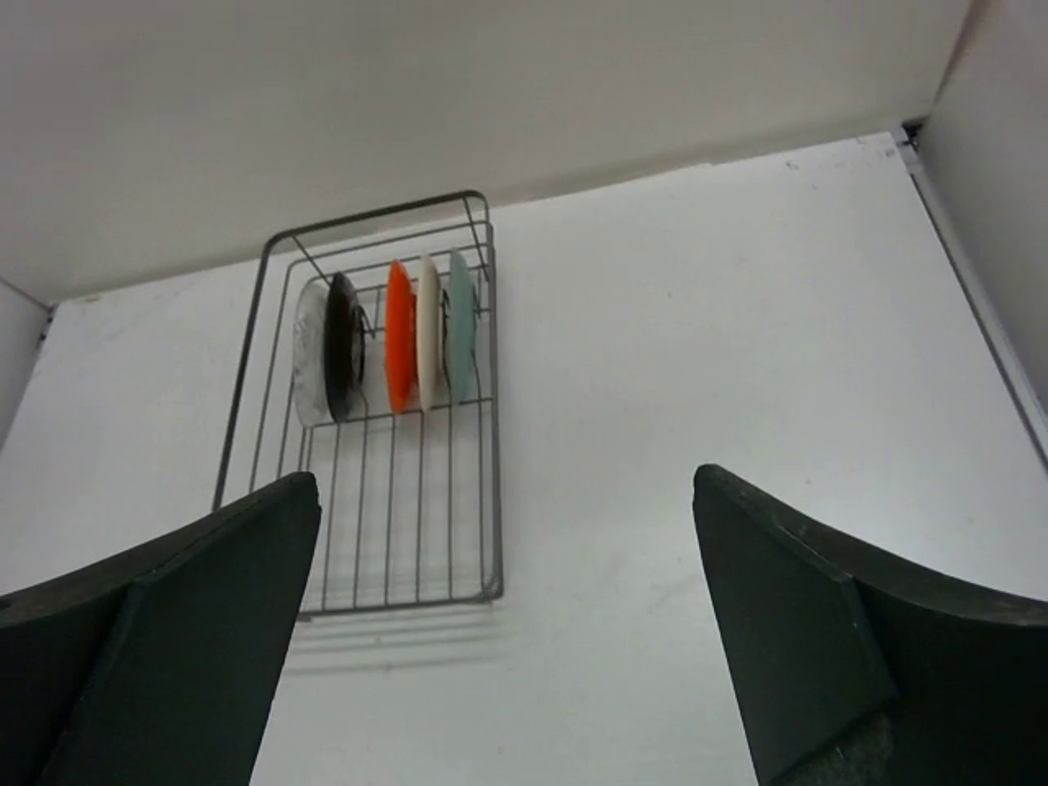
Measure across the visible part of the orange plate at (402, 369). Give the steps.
Physical span ≈ 13.6 cm
Edges: (400, 262), (400, 411)
Apparent span = 411 - 262 = 149 px
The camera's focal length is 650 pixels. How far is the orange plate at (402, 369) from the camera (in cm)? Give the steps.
Depth = focal length × physical span / apparent span = 650 × 13.6 / 149 = 59.3 cm
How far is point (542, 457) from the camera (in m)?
0.615
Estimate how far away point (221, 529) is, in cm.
10.5
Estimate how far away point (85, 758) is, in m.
0.072
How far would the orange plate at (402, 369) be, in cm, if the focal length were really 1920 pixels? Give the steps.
Depth = focal length × physical span / apparent span = 1920 × 13.6 / 149 = 175.2 cm
